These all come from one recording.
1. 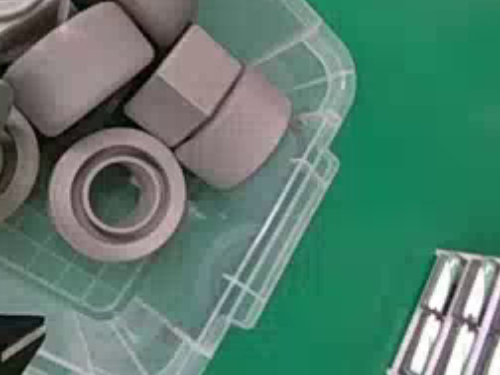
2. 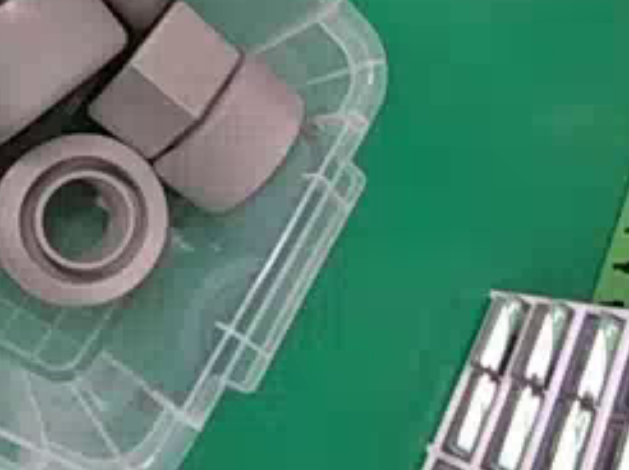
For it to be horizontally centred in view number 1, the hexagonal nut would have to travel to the right.
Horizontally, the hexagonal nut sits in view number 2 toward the left.
